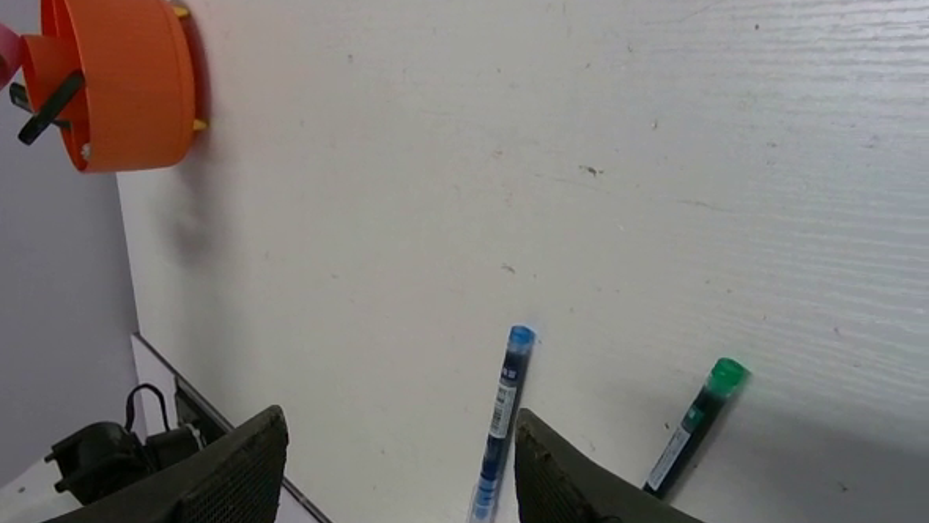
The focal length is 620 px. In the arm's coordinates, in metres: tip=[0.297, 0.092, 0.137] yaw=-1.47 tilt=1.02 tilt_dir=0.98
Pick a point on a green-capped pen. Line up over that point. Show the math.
Green-capped pen: pixel (695, 410)
Spot straight below the gripper: (680, 333)
Offset right in the image ≈ 0.014 m
Offset up in the image ≈ -0.023 m
Image right, in the arm's axes = (cos(yaw), sin(yaw)) = (cos(-1.47), sin(-1.47)) = (0.101, -0.995)
Image up, in the arm's axes = (-sin(yaw), cos(yaw)) = (0.995, 0.101)
Move = offset right * image right + offset up * image up = 0.014 * (0.101, -0.995) + (-0.023) * (0.995, 0.101) = (-0.021, -0.016) m
Goal = tip + move = (0.297, 0.092) + (-0.021, -0.016) = (0.276, 0.076) m
Length of the move = sqrt((-0.021)^2 + (-0.016)^2) = 0.026 m
Lined up to begin with (within 0.02 m)? 0.026 >= 0.02, so no
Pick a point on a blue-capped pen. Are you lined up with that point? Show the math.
Blue-capped pen: pixel (499, 432)
Spot straight below the gripper: (680, 333)
Offset right in the image ≈ -0.083 m
Offset up in the image ≈ -0.069 m
Image right, in the arm's axes = (cos(yaw), sin(yaw)) = (cos(-1.47), sin(-1.47)) = (0.101, -0.995)
Image up, in the arm's axes = (-sin(yaw), cos(yaw)) = (0.995, 0.101)
Move = offset right * image right + offset up * image up = -0.083 * (0.101, -0.995) + (-0.069) * (0.995, 0.101) = (-0.077, 0.076) m
Goal = tip + move = (0.297, 0.092) + (-0.077, 0.076) = (0.220, 0.168) m
Length of the move = sqrt((-0.077)^2 + 0.076^2) = 0.108 m
Lined up (within 0.02 m)? 0.108 >= 0.02, so no
